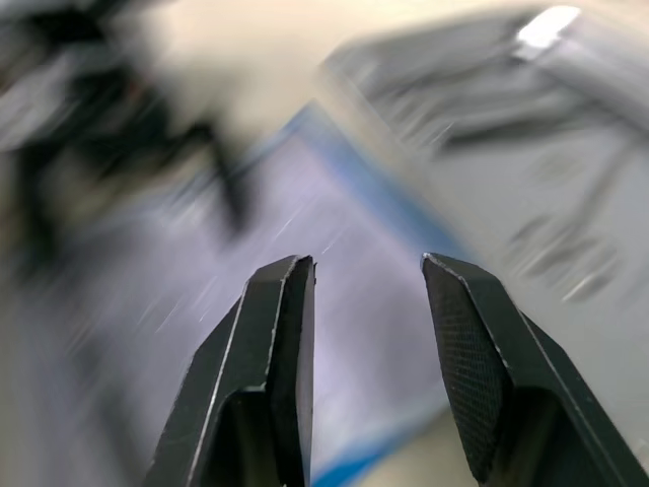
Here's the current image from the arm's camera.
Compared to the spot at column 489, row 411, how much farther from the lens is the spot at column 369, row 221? around 15.6 cm
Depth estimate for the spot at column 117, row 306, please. around 18.8 cm
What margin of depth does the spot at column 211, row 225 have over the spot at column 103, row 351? around 4.3 cm
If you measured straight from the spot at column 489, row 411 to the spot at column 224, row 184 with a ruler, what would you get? around 20.3 cm
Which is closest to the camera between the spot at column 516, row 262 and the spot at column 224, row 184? the spot at column 516, row 262
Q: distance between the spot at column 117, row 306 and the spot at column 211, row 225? around 6.2 cm
